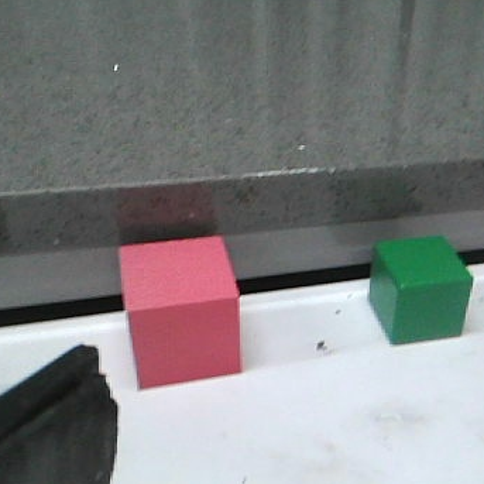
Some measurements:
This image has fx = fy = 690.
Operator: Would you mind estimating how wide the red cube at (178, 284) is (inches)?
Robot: Around 2.2 inches.
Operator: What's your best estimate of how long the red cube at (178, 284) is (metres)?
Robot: Around 0.080 metres.
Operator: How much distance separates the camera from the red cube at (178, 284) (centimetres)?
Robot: Around 37.7 centimetres.
